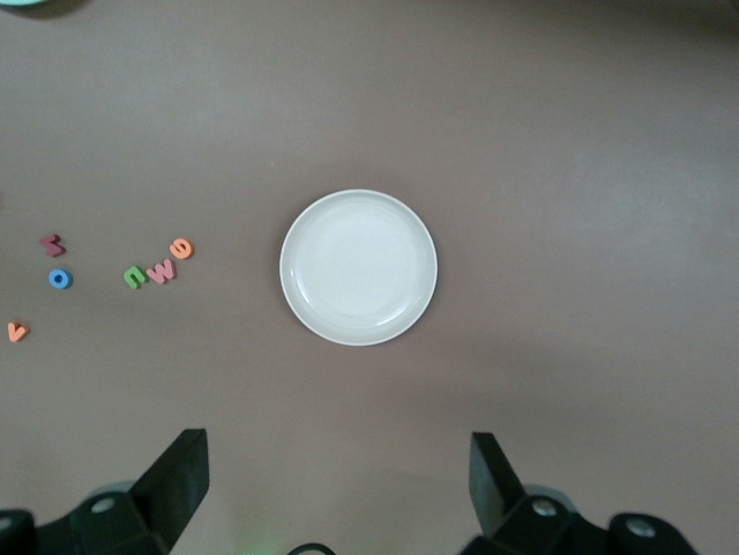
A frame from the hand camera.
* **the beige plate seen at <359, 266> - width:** 8.0 inches
